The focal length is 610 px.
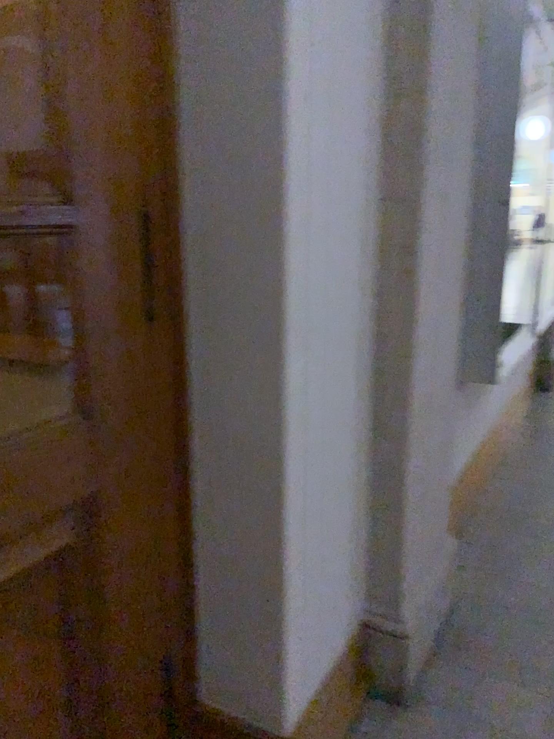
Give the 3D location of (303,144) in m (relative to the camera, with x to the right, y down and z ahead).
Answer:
(0.06, -0.44, 1.25)

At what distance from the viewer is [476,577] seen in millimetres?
2445

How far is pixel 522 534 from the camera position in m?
2.81

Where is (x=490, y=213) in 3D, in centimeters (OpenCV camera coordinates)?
(90, -62, 256)

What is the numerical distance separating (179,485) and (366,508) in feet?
2.08

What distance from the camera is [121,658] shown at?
133cm

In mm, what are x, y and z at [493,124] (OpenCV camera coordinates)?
(874, -952, 2463)

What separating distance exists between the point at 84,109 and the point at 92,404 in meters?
0.53

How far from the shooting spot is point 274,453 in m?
1.32

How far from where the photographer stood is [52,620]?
1.13 m

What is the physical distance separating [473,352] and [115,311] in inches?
77.3

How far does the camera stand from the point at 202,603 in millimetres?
1475

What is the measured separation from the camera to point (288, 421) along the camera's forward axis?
1.37 m

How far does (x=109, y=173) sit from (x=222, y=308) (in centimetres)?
34

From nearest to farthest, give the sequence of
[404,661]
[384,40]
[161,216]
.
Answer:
[161,216] < [384,40] < [404,661]

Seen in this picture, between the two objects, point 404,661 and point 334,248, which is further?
point 404,661

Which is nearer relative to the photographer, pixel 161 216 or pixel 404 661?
pixel 161 216

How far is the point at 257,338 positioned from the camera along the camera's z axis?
4.13ft

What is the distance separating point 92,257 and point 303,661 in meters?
1.15

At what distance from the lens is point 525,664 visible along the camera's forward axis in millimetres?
1995

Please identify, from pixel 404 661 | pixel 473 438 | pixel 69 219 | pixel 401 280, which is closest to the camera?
pixel 69 219

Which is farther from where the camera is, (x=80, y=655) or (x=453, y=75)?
(x=453, y=75)

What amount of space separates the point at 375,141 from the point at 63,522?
1.12 metres
